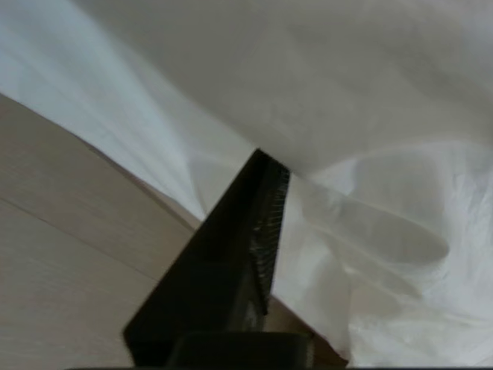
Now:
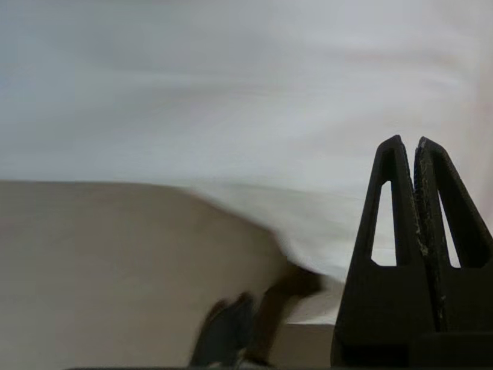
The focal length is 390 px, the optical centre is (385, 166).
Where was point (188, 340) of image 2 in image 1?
out of view
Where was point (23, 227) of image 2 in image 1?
[53, 294]
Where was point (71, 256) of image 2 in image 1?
[86, 330]
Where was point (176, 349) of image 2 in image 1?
out of view
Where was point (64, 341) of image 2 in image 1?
out of view
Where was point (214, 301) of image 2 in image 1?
out of view
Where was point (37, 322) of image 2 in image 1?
out of view
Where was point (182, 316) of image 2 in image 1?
out of view
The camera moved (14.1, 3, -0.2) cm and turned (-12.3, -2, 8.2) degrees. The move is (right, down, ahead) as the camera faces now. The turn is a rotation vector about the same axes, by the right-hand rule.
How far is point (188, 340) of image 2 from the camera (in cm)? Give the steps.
Match in image 1: out of view, so can't triangulate
Depth by eye ≈ 107.9 cm
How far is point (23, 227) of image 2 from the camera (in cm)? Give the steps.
Match in image 1: (53, 294)
Lens distortion: small
Corrected for the turn = (53, 294) rotated by (12.3, 2, -8.2) degrees = (107, 245)
Parallax in x = 107 - 23 = 84 px
Pixels from centre = 107 - 385 = -278 px
Depth = (focal length · move right - pixels from centre · move ahead) / parallax = (390 · 14.1 - (-278) · (-0.2)) / 84 = (5499 - 55.6) / 84 = 5443.4 / 84 = 64.8 cm
